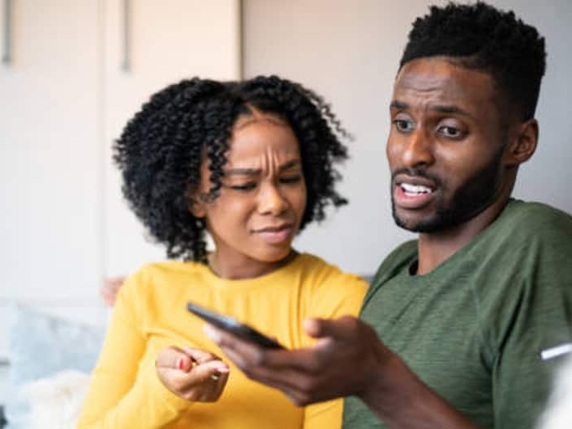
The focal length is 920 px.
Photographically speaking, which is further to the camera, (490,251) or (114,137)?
(114,137)

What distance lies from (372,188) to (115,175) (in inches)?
34.9

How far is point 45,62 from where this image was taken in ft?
7.99

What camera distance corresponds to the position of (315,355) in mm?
655

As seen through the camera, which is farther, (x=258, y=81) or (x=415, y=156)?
(x=258, y=81)

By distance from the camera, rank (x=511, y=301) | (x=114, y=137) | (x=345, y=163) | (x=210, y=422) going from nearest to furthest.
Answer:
(x=511, y=301)
(x=210, y=422)
(x=345, y=163)
(x=114, y=137)

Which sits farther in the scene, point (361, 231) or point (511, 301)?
point (361, 231)

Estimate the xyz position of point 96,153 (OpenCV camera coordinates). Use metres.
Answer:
(-0.50, -0.16, 2.42)

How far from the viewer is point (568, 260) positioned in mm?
801

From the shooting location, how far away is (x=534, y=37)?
0.98 metres

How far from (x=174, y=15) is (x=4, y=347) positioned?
0.99 metres

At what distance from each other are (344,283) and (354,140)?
469 mm

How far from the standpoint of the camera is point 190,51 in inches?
94.8

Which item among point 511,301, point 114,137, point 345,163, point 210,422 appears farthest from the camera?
point 114,137

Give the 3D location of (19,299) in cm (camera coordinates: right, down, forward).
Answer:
(-71, 23, 245)

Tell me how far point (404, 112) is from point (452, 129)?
0.20 ft

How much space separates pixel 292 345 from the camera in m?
1.23

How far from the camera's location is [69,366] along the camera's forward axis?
1.80 m

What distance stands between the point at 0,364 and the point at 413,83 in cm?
181

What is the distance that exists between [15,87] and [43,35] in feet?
0.51

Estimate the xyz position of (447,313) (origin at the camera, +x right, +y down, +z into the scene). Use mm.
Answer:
(157, 96, 895)

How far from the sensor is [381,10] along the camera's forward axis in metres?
1.62

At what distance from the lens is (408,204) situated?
99cm
